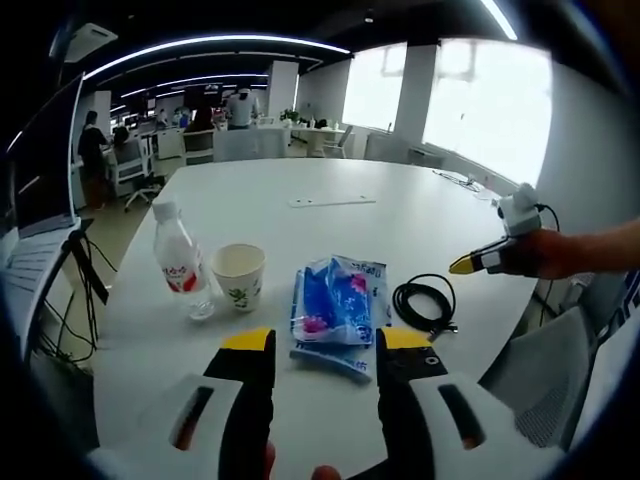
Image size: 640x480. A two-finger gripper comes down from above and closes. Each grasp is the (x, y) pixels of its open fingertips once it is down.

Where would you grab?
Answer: [[430, 299], [460, 308]]

